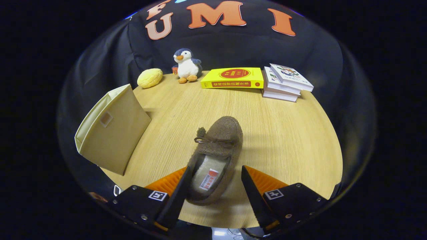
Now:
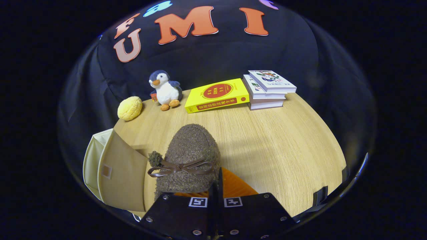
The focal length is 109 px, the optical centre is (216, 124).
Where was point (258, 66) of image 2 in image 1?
[280, 61]
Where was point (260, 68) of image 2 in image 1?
[282, 63]
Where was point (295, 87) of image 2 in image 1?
[312, 86]
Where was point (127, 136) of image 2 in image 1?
[141, 99]
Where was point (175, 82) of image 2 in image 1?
[197, 60]
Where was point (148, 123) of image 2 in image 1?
[162, 92]
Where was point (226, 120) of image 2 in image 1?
[236, 100]
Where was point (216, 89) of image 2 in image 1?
[234, 72]
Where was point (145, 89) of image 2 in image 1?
[168, 65]
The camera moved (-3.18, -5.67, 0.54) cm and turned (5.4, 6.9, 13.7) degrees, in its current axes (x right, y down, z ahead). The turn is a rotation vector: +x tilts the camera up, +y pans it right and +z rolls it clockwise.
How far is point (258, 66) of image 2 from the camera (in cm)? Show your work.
Match in image 1: (280, 61)
Lens distortion: too large to triangulate
Depth by eye: about 56.5 cm
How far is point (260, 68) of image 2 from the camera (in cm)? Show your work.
Match in image 1: (282, 63)
Lens distortion: too large to triangulate
Depth by eye: about 57.3 cm
